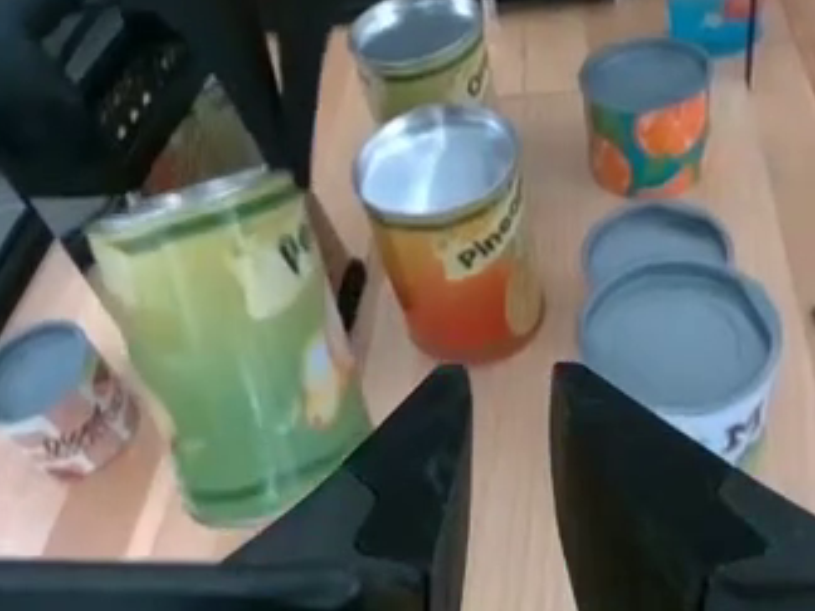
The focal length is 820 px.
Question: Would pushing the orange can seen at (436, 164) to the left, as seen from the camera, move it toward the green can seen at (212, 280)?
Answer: yes

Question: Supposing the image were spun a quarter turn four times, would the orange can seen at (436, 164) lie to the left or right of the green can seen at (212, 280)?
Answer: right

